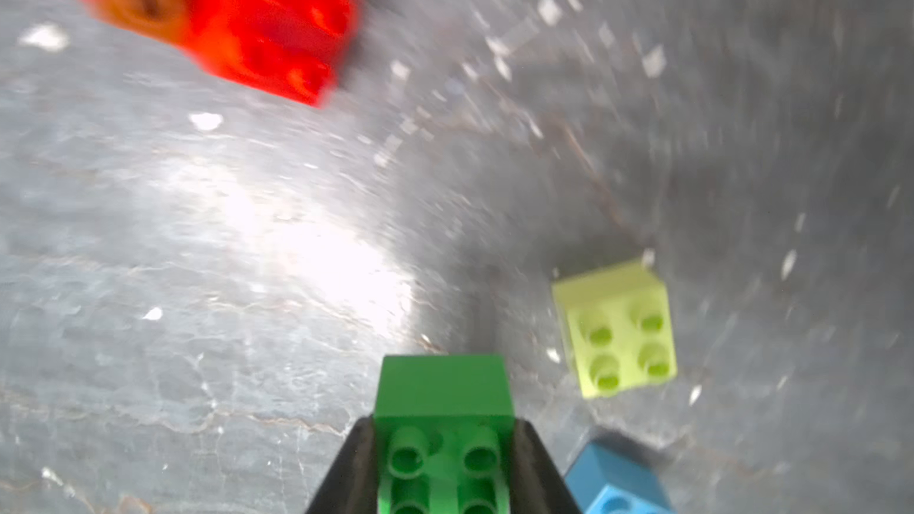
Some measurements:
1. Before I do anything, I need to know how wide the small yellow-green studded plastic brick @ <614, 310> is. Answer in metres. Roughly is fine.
0.03 m
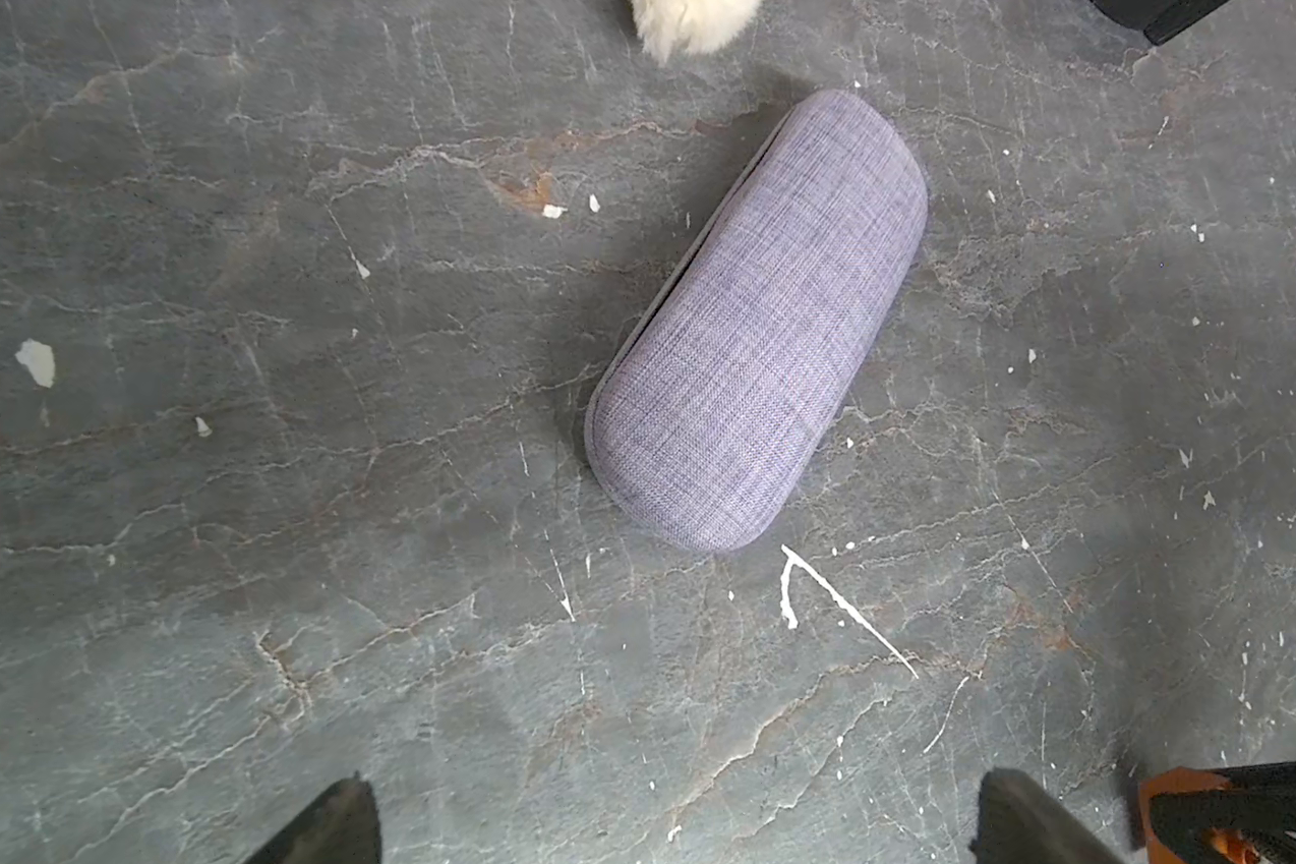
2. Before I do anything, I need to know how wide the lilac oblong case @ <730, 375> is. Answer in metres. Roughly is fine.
0.06 m
